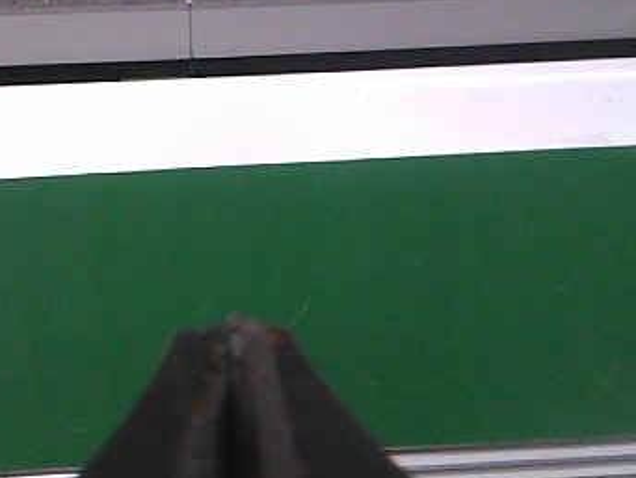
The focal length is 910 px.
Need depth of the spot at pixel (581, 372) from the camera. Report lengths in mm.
345 millimeters.
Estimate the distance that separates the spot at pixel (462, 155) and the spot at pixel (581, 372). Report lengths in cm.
12.1 centimeters
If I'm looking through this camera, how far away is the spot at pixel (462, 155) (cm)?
Around 42.6 centimeters.
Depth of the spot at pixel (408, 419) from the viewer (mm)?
325 millimeters.
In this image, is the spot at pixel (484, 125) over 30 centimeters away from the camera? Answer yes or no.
Yes
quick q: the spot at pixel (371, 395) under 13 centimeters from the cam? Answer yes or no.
No
